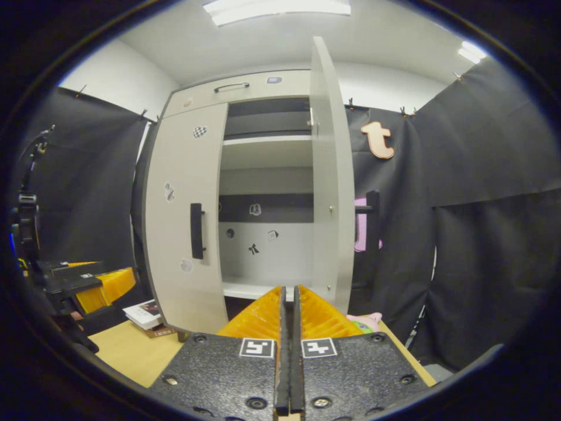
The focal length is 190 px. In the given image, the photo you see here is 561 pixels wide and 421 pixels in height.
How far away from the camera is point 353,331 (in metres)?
0.073

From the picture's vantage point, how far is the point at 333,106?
163 millimetres

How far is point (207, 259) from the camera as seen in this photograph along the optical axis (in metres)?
0.433

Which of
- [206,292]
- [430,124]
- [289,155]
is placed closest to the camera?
[206,292]

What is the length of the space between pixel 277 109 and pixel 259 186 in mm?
341

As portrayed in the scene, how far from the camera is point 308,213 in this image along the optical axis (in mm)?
705

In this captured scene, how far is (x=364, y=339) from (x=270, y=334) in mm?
46

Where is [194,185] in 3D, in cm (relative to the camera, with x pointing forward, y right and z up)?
(44.1, -22.0, 7.3)

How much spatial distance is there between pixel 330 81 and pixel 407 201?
96.7 centimetres

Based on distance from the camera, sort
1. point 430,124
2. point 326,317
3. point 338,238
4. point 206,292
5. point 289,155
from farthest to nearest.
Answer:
point 430,124 > point 289,155 > point 206,292 > point 338,238 > point 326,317

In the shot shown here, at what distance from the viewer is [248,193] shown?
2.415 feet

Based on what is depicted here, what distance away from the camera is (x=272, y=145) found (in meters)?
0.476

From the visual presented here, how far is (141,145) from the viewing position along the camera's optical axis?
925 millimetres

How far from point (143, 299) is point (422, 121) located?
7.471ft

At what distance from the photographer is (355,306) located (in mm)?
888

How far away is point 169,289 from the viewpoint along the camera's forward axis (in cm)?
44.9

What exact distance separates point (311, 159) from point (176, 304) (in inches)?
27.24

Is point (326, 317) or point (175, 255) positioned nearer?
point (326, 317)

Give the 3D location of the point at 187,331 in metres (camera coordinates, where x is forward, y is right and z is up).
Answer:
(0.448, -0.324, -0.462)

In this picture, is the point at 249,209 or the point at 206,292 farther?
the point at 249,209

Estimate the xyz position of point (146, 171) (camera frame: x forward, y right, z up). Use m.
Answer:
(0.455, -0.413, 0.140)

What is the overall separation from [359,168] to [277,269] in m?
0.717
